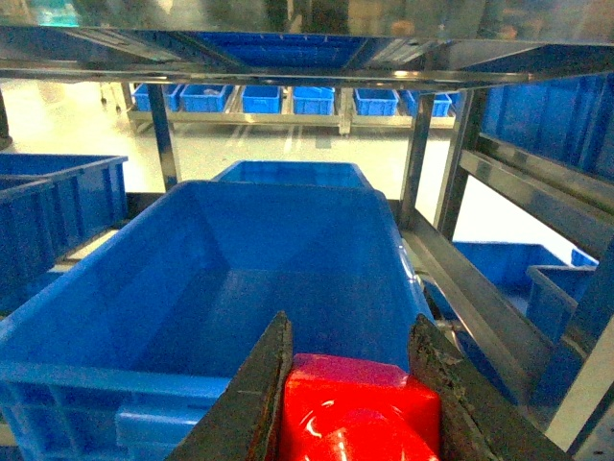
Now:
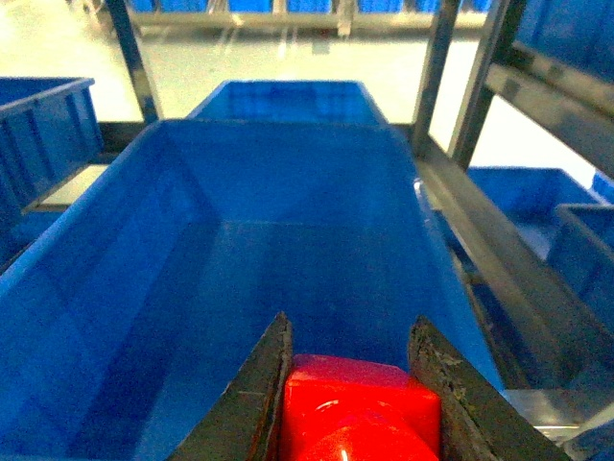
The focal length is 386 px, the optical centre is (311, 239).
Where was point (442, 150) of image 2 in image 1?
[427, 221]
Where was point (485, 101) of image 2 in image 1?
[462, 180]
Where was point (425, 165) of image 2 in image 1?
[413, 235]
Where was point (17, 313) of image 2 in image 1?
[73, 301]
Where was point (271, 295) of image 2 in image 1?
hidden
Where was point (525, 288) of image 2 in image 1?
[497, 329]
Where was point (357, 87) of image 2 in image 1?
[351, 168]
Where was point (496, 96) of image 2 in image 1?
[470, 176]
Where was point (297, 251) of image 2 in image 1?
[295, 294]
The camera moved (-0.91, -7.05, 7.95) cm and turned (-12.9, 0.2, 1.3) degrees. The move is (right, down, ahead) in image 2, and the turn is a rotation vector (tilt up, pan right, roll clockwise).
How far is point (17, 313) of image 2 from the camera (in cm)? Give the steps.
Same point in image 1: (73, 301)
Lens distortion: small
With the camera's turn undone = (73, 301) rotated by (12.9, -0.2, -1.3) degrees = (74, 219)
Shift in y = 219 − 313 = -94 px
Pixels from centre = 219 − 239 = -20 px
Depth = (focal length × move down − pixels from centre × move ahead) / shift = (386 × (-7.05) − (-20) × 7.95) / (-94) = (-2721.3 − (-159)) / (-94) = -2562.3 / (-94) = 27.3 cm
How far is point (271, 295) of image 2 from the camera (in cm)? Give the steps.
Same point in image 1: hidden, so can't triangulate
Depth ≈ 49.5 cm
